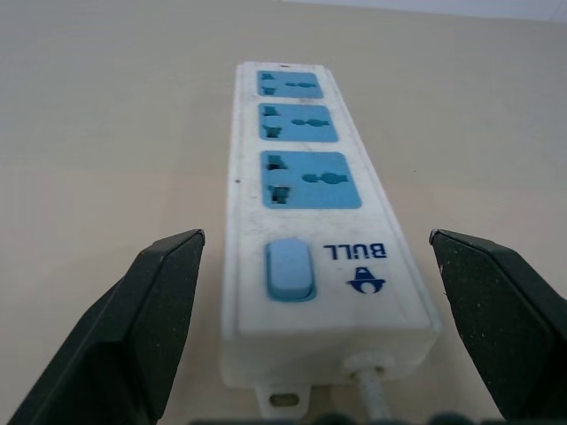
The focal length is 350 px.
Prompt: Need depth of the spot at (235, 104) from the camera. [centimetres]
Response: 15.8 centimetres

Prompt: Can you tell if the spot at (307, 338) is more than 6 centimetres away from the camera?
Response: yes

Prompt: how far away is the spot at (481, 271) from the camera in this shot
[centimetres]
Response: 7.9 centimetres

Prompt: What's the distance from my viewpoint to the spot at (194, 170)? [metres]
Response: 0.170 metres

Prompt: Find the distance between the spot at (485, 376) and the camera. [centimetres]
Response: 7.7 centimetres

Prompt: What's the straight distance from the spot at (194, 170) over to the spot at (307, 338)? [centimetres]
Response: 11.4 centimetres

